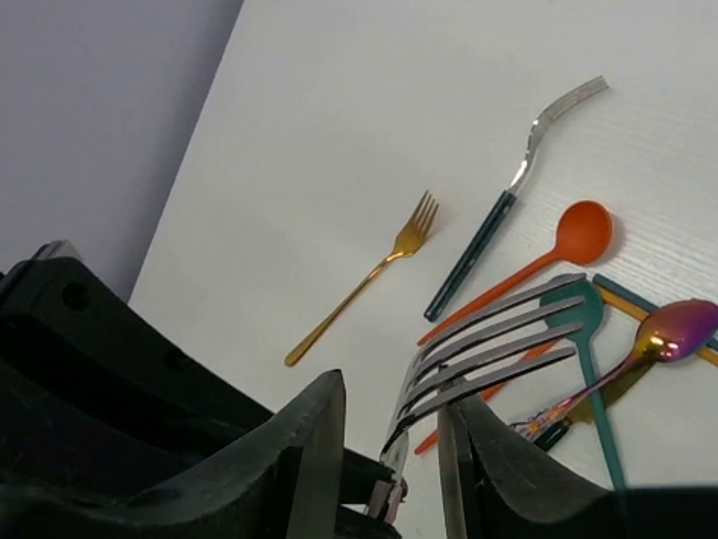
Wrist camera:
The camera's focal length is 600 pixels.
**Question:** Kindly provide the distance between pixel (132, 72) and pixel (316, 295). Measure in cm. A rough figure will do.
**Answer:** 32 cm

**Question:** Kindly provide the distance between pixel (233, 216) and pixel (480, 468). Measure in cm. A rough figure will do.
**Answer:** 58 cm

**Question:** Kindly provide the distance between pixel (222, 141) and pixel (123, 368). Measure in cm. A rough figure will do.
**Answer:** 54 cm

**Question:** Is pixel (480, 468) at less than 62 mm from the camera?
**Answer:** no

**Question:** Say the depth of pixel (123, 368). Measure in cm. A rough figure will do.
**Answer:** 17 cm

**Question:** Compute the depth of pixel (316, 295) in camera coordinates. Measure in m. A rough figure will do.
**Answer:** 0.55 m

